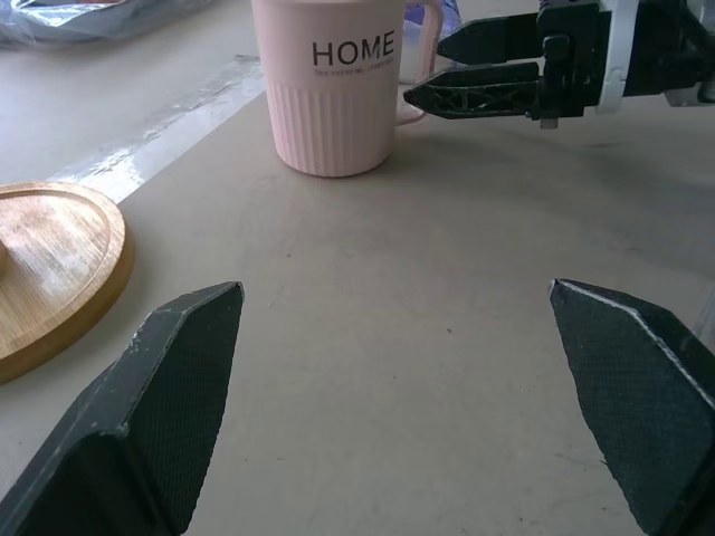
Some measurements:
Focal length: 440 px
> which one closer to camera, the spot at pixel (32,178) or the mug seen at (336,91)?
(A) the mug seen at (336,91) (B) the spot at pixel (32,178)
(A)
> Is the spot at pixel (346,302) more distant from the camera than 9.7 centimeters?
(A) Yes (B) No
(A)
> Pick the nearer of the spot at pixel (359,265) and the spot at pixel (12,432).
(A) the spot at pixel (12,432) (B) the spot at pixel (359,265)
(A)
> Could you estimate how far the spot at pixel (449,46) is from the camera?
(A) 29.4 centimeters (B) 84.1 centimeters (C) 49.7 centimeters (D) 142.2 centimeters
(A)
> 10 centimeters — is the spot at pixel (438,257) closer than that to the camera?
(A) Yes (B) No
(B)
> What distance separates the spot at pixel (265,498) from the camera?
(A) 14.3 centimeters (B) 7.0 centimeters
(A)
